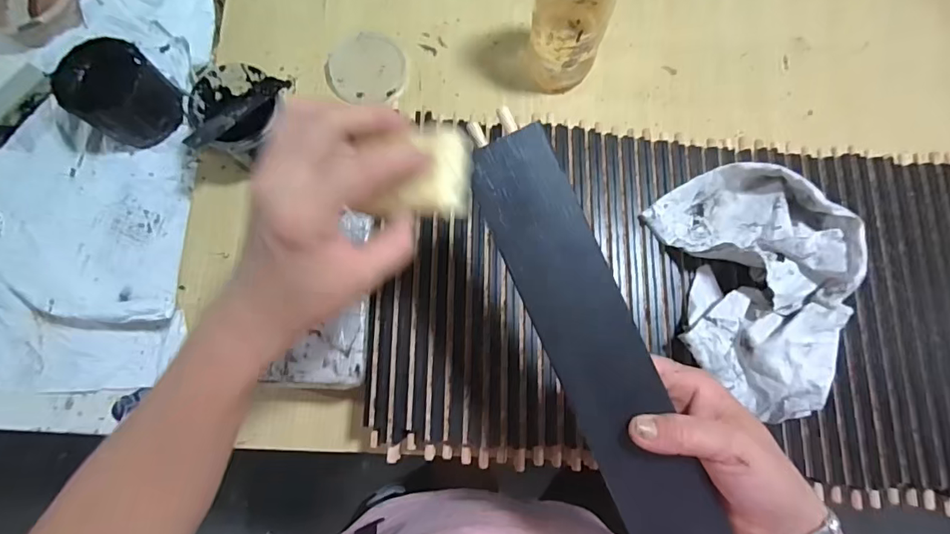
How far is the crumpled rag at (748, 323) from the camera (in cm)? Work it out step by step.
Edge pixels: (768, 163), (768, 423)
True span ≈ 21.2 cm
Apparent span = 423 − 163 = 260 px
Focal length ≈ 480 px
Depth = focal length × true span / apparent span = 480 × 21.2 / 260 = 39.1 cm
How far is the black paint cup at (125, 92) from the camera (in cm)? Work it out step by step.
Edge pixels: (71, 48), (165, 140)
True span ≈ 13.4 cm
Apparent span = √((165 − 71)² + (140 − 48)²) = 132 px
Depth = focal length × true span / apparent span = 480 × 13.4 / 132 = 48.7 cm
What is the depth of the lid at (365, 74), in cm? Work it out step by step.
Edge pixels: (324, 69), (406, 69)
True span ≈ 8.9 cm
Apparent span = 406 − 324 = 82 px
Depth = focal length × true span / apparent span = 480 × 8.9 / 82 = 52.1 cm
